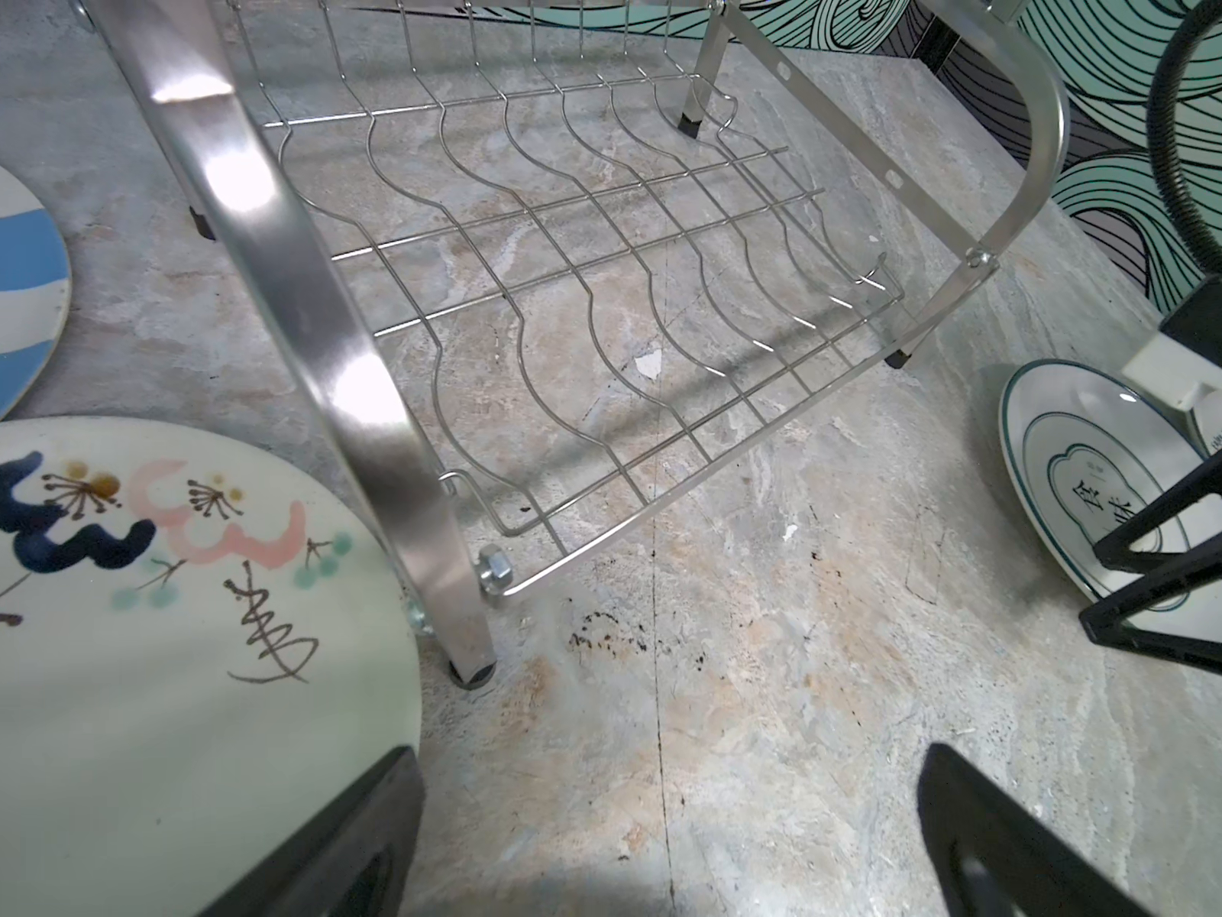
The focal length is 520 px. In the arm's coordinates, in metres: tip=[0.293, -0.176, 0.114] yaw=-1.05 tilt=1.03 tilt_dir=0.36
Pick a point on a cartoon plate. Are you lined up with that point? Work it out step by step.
Cartoon plate: pixel (147, 675)
Where the gripper would land if lowered straight down: (584, 785)
Error right in the image ≈ -0.137 m
Error up in the image ≈ 0.027 m
Image right, in the arm's axes = (cos(yaw), sin(yaw)) = (cos(-1.05), sin(-1.05)) = (0.498, -0.867)
Image up, in the arm's axes = (-sin(yaw), cos(yaw)) = (0.867, 0.498)
Move = error right × image right + error up × image up = -0.137 × (0.498, -0.867) + 0.027 × (0.867, 0.498) = (-0.045, 0.132) m
New position = tip + move = (0.293, -0.176) + (-0.045, 0.132) = (0.248, -0.044) m
Distance to move = √((-0.045)² + 0.132²) = 0.139 m
Lined up (within 0.02 m)? 0.139 ≥ 0.02, so no
